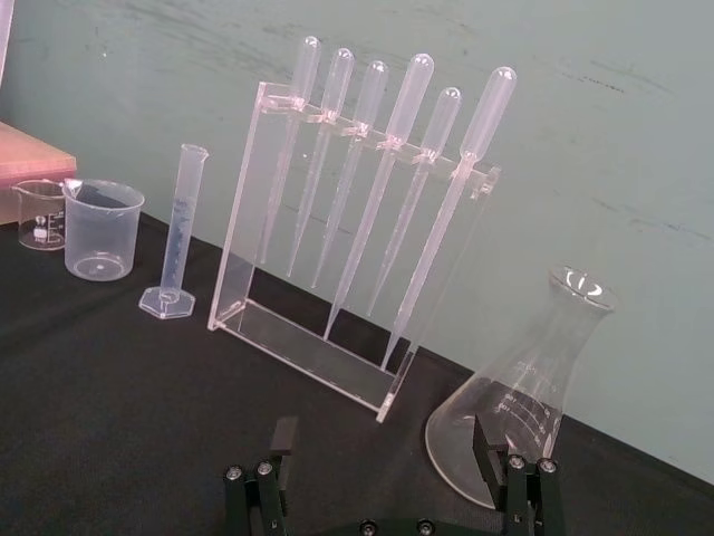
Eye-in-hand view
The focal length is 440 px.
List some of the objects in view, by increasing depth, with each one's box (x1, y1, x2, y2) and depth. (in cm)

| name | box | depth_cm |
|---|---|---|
| plastic transfer pipette | [382, 67, 517, 370] | 24.3 |
| plastic transfer pipette | [325, 54, 434, 339] | 24.8 |
| plastic transfer pipette | [367, 87, 461, 316] | 25.3 |
| plastic transfer pipette | [311, 60, 388, 288] | 26.1 |
| glass erlenmeyer flask | [425, 267, 616, 508] | 26.7 |
| plastic transfer pipette | [287, 48, 354, 277] | 26.9 |
| plastic transfer pipette | [260, 37, 321, 264] | 27.3 |
| clear plastic beaker | [62, 180, 144, 281] | 32.3 |
| plastic transfer pipette | [138, 144, 209, 319] | 35.0 |
| clear plastic beaker | [12, 180, 65, 251] | 35.0 |
| pink box | [0, 123, 77, 224] | 38.1 |
| clear acrylic pipette rack | [209, 71, 500, 422] | 41.9 |

